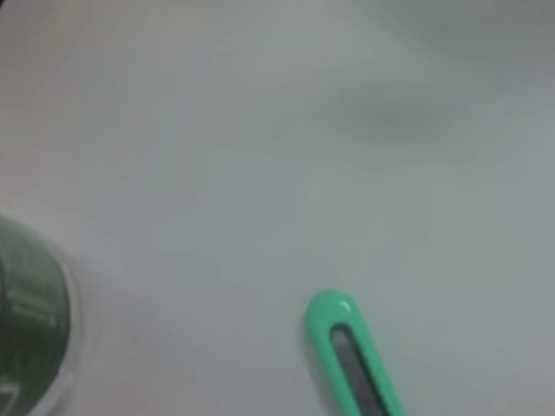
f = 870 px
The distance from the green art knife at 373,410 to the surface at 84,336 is 3.2 in.
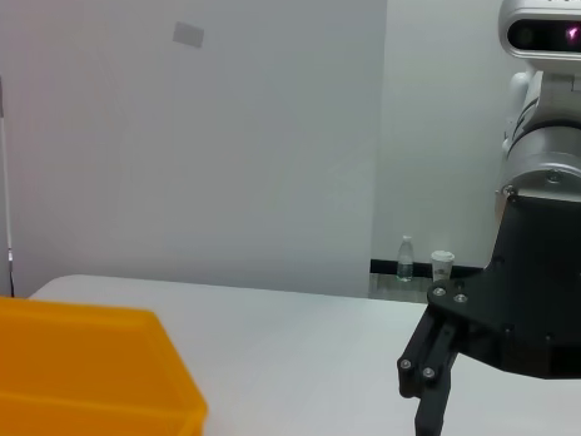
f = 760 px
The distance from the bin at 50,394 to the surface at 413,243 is 100.9 in.
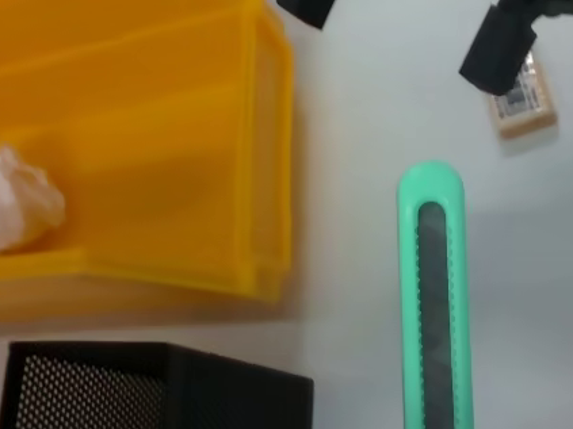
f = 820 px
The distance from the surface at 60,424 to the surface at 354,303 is 5.2 in.
